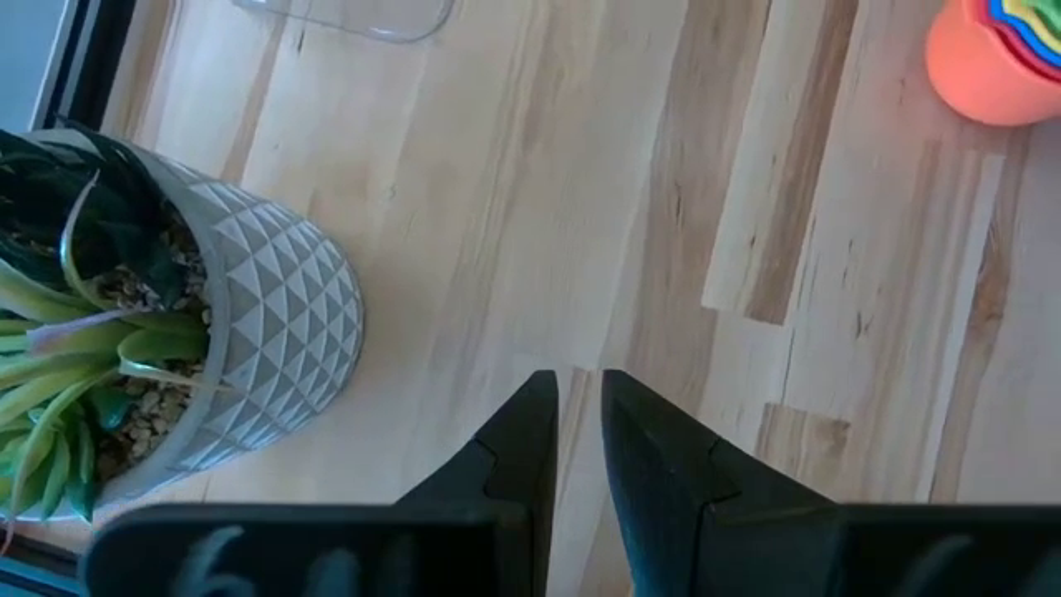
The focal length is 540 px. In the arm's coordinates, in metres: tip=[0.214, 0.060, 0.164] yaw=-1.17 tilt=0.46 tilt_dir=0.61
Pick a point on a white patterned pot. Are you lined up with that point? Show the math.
White patterned pot: pixel (282, 282)
Where the gripper would land: (589, 372)
Error right in the picture ≈ -0.119 m
Error up in the picture ≈ 0.037 m
Picture right, in the arm's axes = (cos(yaw), sin(yaw)) = (cos(-1.17), sin(-1.17)) = (0.390, -0.921)
Picture up, in the arm's axes = (-sin(yaw), cos(yaw)) = (0.921, 0.390)
Move = error right × picture right + error up × picture up = -0.119 × (0.390, -0.921) + 0.037 × (0.921, 0.390) = (-0.012, 0.124) m
Goal = tip + move = (0.214, 0.060) + (-0.012, 0.124) = (0.202, 0.184) m
Distance to move = √((-0.012)² + 0.124²) = 0.125 m
Lined up (within 0.02 m)? 0.125 ≥ 0.02, so no
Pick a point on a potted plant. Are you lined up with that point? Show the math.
Potted plant: pixel (183, 296)
Where the gripper would land: (589, 372)
Error right in the picture ≈ -0.132 m
Error up in the picture ≈ 0.029 m
Picture right, in the arm's axes = (cos(yaw), sin(yaw)) = (cos(-1.17), sin(-1.17)) = (0.390, -0.921)
Picture up, in the arm's axes = (-sin(yaw), cos(yaw)) = (0.921, 0.390)
Move = error right × picture right + error up × picture up = -0.132 × (0.390, -0.921) + 0.029 × (0.921, 0.390) = (-0.025, 0.133) m
Goal = tip + move = (0.214, 0.060) + (-0.025, 0.133) = (0.189, 0.193) m
Distance to move = √((-0.025)² + 0.133²) = 0.135 m
Lined up (within 0.02 m)? 0.135 ≥ 0.02, so no
